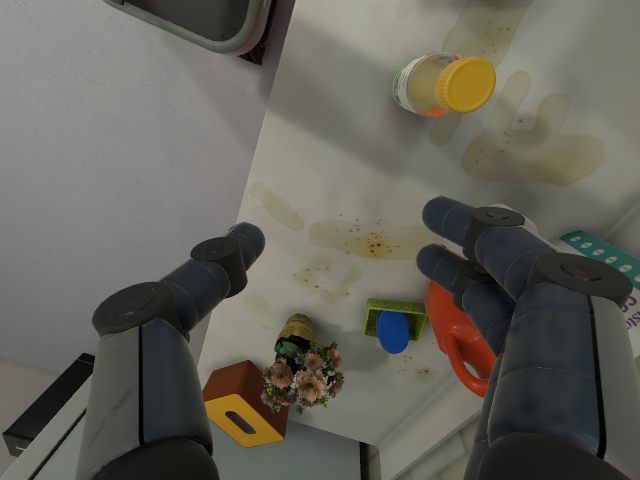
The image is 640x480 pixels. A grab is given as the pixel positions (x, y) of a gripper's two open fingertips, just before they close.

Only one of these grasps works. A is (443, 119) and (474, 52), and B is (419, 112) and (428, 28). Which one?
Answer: A

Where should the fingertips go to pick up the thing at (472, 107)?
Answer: [[446, 124], [464, 43]]

